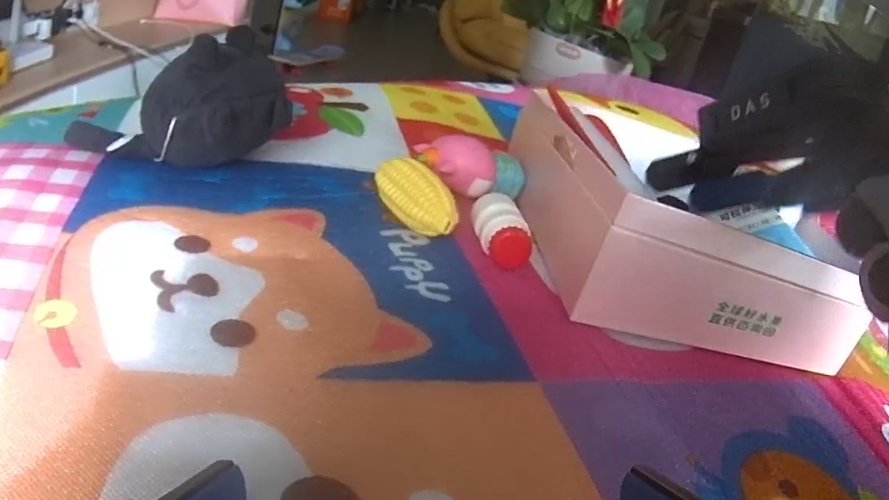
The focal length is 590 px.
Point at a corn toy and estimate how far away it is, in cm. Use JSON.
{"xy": [418, 197], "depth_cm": 30.4}
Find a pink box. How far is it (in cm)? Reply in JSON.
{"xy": [706, 248], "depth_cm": 26.1}
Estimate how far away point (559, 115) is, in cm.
34.8
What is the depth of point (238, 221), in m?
0.281
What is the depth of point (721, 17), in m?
2.198
